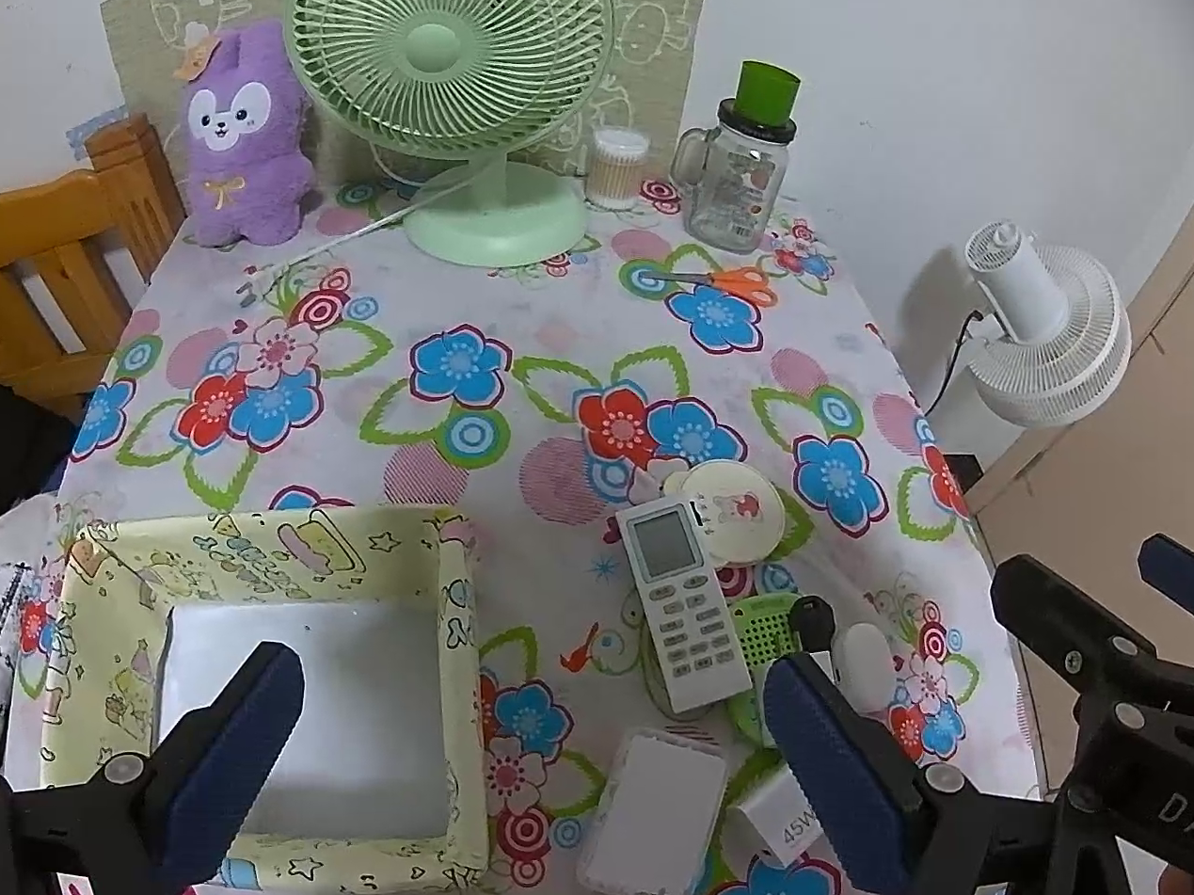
Query: Were the green desk fan swapped with the white remote, would the green desk fan move toward the left side of the frame? Return JSON.
Result: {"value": "no"}
Query: To reach the green desk fan starting at the white remote, which would be the wrong way to move in the image, left or right? Return JSON.
Result: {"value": "right"}
Query: If you slide a sheet of paper down over the printed photo from its top edge, which of the white remote or the green desk fan gets hidden first? Return JSON.
Result: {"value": "the green desk fan"}
